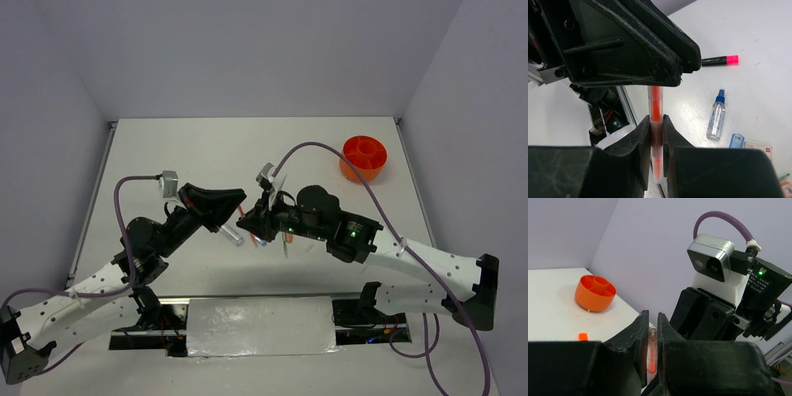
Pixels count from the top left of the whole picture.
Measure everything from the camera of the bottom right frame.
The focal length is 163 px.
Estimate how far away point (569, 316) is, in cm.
55.4
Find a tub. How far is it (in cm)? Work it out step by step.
Pixel: (595, 293)
Edges: (577, 284), (611, 302)
Size in the image = sqrt((611 - 577)^2 + (302 - 284)^2) = 38 px
True size: about 14.1 cm
Distance from the camera = focal length * true size / size in the image = 163 * 14.1 / 38 = 60.5 cm
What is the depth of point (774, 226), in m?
0.584
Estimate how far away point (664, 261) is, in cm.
77.5
